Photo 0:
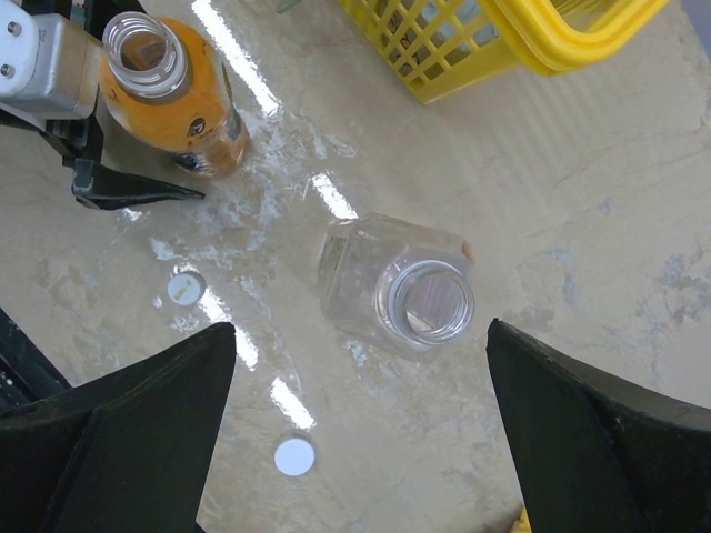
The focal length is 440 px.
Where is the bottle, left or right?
left
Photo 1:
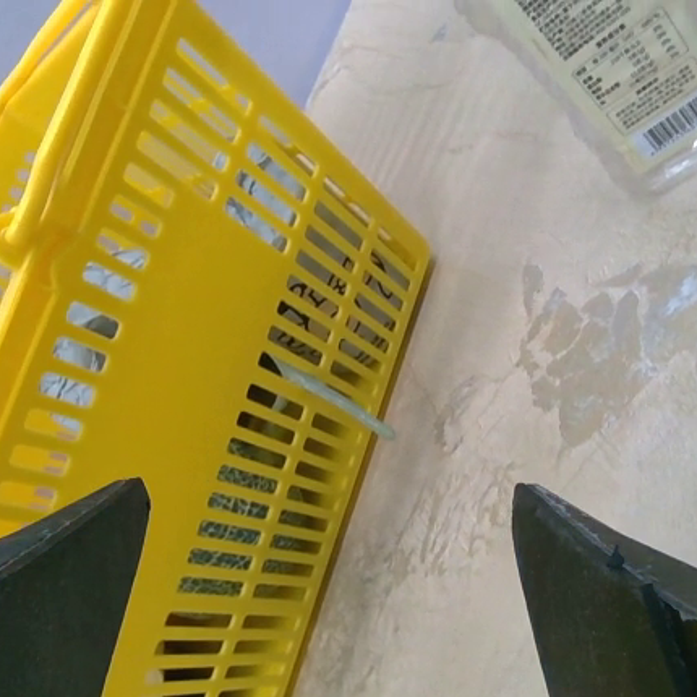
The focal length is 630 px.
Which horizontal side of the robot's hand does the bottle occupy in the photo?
right
